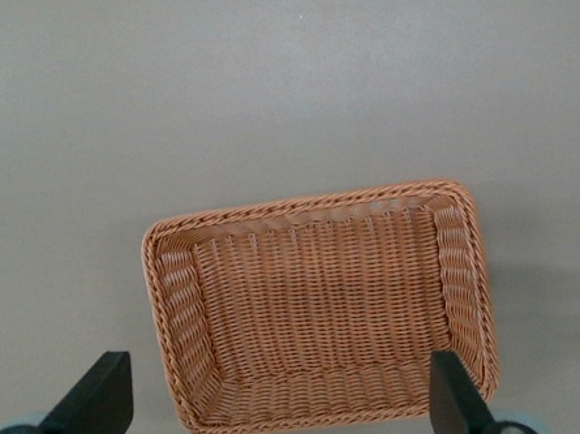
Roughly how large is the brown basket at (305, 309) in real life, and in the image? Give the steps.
Real size: about 34.1 cm
Edges: (158, 333), (487, 289)
Size in pixels = sqrt((487 - 158)^2 + (333 - 289)^2) = 332 px
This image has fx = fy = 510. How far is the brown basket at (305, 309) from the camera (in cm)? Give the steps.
Depth = focal length * real size / size in pixels = 510 * 34.1 / 332 = 52.4 cm
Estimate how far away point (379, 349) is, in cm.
57.2
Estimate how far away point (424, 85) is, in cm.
54.5
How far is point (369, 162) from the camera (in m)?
0.56
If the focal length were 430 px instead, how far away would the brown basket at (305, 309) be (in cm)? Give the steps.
Depth = focal length * real size / size in pixels = 430 * 34.1 / 332 = 44.2 cm
